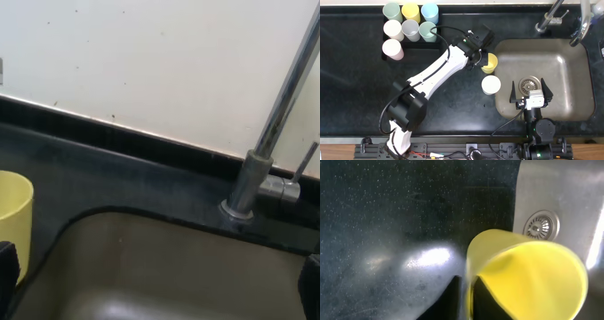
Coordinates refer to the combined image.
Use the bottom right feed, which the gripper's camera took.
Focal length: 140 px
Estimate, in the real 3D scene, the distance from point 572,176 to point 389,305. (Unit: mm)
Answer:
264 mm
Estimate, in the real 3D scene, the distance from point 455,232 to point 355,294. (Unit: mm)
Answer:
121 mm
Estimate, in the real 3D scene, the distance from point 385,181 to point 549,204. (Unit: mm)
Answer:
184 mm
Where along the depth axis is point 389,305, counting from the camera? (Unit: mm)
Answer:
Depth: 158 mm.
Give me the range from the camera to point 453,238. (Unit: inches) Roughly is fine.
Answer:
6 in, roughly.
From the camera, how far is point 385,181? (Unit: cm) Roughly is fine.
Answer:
Maybe 13 cm.
